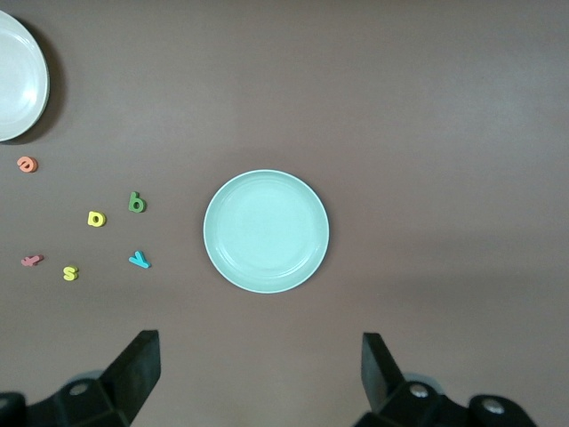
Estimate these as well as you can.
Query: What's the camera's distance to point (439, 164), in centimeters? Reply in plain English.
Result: The depth of point (439, 164) is 54.0 centimeters.
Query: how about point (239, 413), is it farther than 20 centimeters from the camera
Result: yep
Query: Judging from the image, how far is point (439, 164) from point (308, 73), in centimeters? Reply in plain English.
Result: From point (439, 164) to point (308, 73) it is 24.9 centimeters.
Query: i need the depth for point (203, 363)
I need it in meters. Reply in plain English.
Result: Point (203, 363) lies at roughly 0.607 meters from the camera.
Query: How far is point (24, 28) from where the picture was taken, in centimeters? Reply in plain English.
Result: The distance from the camera to point (24, 28) is 51.2 centimeters.
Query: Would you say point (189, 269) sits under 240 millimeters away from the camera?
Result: nope
